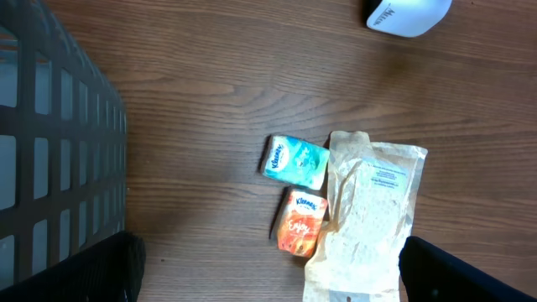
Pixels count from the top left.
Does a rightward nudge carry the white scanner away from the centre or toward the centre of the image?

Away from the centre

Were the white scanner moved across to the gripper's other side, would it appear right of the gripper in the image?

No

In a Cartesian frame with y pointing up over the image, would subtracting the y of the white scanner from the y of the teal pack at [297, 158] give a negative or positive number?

Negative

